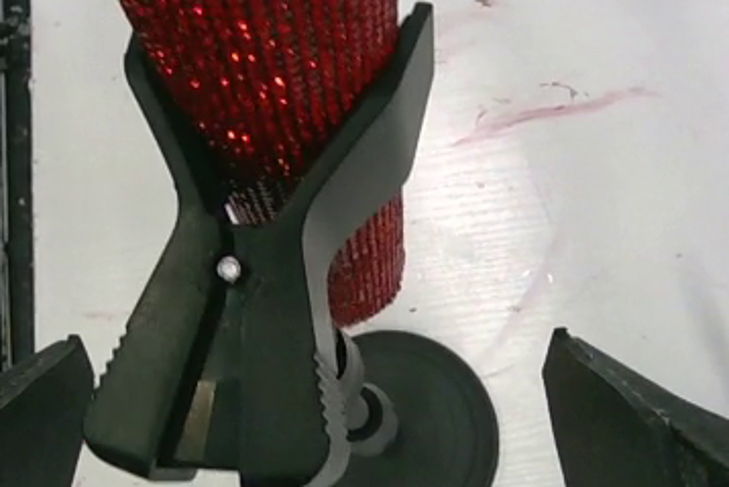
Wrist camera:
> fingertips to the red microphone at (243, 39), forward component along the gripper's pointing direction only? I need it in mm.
10
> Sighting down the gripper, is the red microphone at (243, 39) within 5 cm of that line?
no
